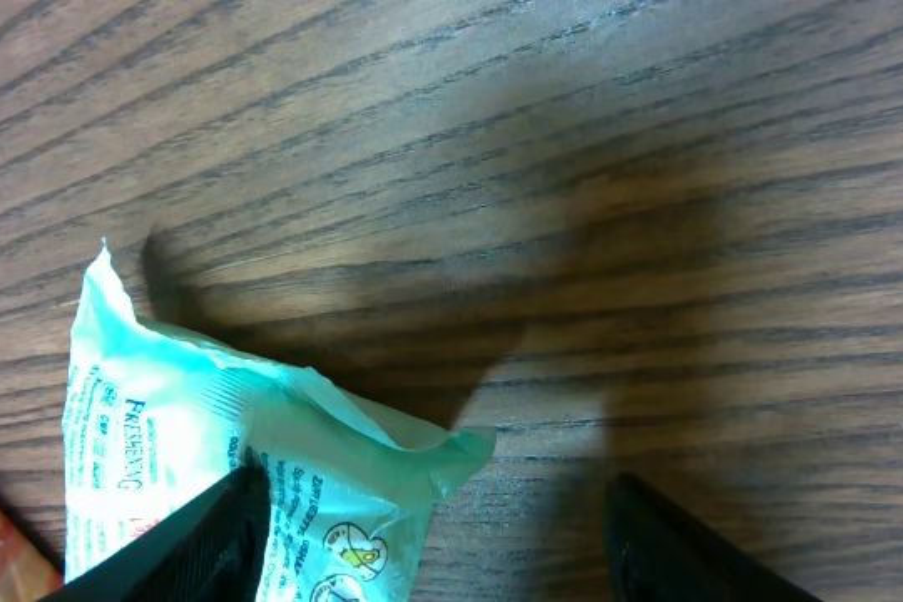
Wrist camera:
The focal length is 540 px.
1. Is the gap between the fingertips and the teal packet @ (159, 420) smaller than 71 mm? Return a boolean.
true
